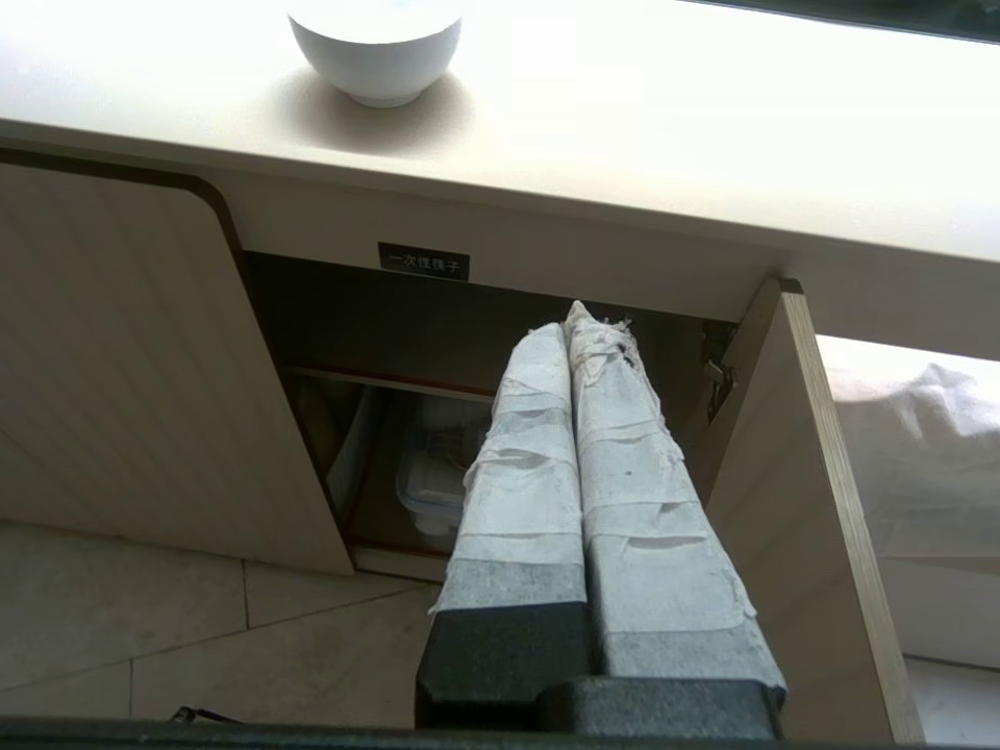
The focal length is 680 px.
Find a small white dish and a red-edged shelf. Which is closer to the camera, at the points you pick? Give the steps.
Small white dish: at (376, 48), depth: about 38.7 cm
Red-edged shelf: at (384, 382), depth: about 84.2 cm
Depths: 38.7 < 84.2
Closer to the camera: small white dish
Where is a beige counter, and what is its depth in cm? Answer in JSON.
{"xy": [635, 126], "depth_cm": 45.5}
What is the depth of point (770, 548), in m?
0.43
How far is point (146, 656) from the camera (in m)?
1.10
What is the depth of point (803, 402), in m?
0.40
